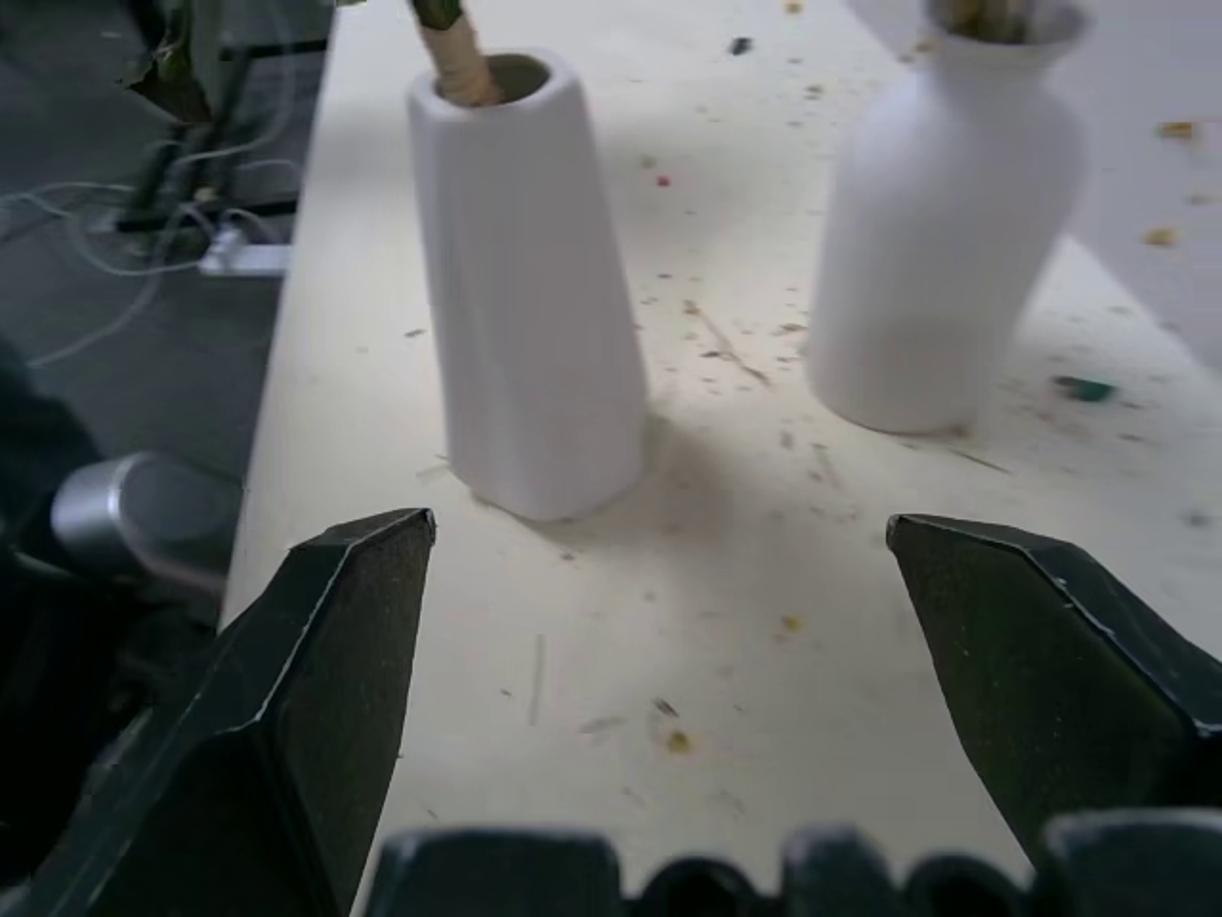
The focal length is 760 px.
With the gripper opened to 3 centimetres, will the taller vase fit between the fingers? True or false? false
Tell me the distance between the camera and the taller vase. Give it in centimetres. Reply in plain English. From the viewpoint of this photo, the taller vase is 19.1 centimetres away.
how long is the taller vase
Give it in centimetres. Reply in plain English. The estimated length of the taller vase is 13.4 centimetres.
